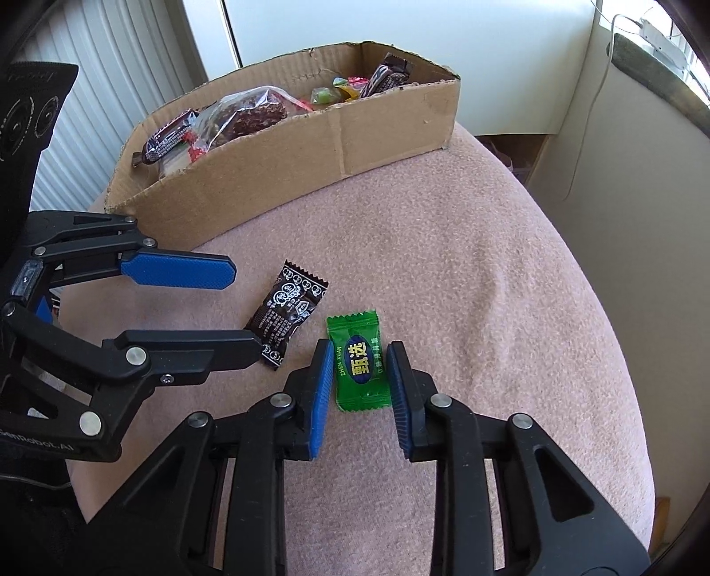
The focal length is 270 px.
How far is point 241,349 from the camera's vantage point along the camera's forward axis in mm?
93

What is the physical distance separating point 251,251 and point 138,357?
106 mm

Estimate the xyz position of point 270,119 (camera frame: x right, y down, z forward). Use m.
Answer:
(-0.050, -0.092, 0.133)

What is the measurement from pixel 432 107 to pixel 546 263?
128 mm

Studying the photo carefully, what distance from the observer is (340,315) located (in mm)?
136

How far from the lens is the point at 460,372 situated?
0.118 metres

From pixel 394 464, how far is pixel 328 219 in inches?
5.60

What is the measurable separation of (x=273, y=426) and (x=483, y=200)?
0.579 feet

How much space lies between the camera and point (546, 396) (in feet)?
0.344

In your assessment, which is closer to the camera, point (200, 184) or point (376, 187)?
point (200, 184)

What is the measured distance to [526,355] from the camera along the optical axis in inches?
4.62

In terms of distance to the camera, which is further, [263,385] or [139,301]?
[139,301]

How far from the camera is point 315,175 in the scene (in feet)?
0.546

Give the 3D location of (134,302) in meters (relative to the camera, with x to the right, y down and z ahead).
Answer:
(-0.157, 0.016, 0.146)

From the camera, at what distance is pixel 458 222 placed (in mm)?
158

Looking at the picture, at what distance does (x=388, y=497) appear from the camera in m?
0.092

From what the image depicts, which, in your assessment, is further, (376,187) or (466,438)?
(376,187)

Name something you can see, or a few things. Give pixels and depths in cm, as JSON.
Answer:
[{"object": "black-wrapped candy", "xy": [289, 319], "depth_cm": 12.8}, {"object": "green-wrapped candy", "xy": [360, 368], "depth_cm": 11.7}, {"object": "cut-down cardboard box", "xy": [311, 146], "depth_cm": 14.4}]
